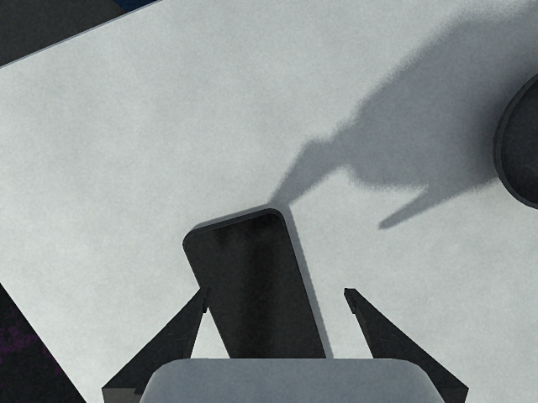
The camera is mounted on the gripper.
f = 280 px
Query: I'm the arm. In my wrist camera, how far is pixel (319, 8) above or below where I'm pointing?
A) down 6.5 in
B) up 6.5 in
Result: B)
Query: For alignment with the phone located at (255, 287), would you move the gripper left or right?
A) right
B) left
Result: B)
Query: What's the left-right separation from the fingertips to pixel (417, 208)?
A) left 4.0 in
B) right 4.0 in
Result: B)
Query: Compute the up-down displacement of pixel (417, 208) from the gripper's pointing axis in the tool frame.
A) down 1.6 in
B) up 1.6 in
Result: B)
